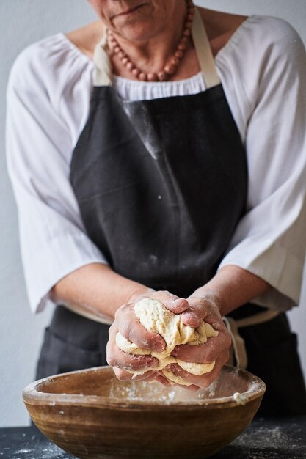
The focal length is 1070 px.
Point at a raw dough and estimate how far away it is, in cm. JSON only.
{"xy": [171, 338], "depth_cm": 141.8}
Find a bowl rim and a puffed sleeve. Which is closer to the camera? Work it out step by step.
Bowl rim: at (121, 402), depth ≈ 129.8 cm
Puffed sleeve: at (42, 182), depth ≈ 175.8 cm
Depths: 129.8 < 175.8
Closer to the camera: bowl rim
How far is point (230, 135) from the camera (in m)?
1.727
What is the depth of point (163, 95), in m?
1.756
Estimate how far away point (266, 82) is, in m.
1.723
